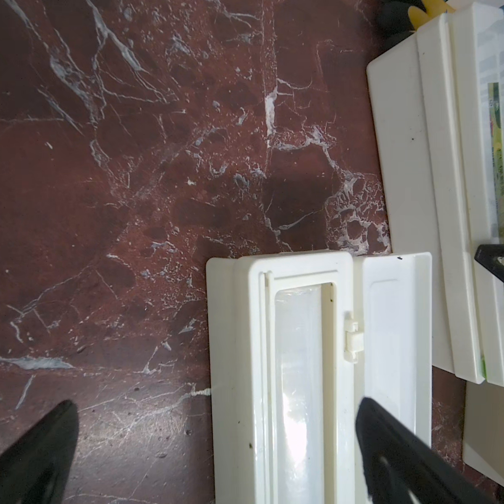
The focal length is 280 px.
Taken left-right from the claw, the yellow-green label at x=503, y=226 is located 0.27 m to the right.
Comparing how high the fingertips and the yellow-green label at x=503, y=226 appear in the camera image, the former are lower.
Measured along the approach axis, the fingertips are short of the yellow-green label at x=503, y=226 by 0.18 m.
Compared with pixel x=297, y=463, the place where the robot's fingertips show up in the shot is higher.
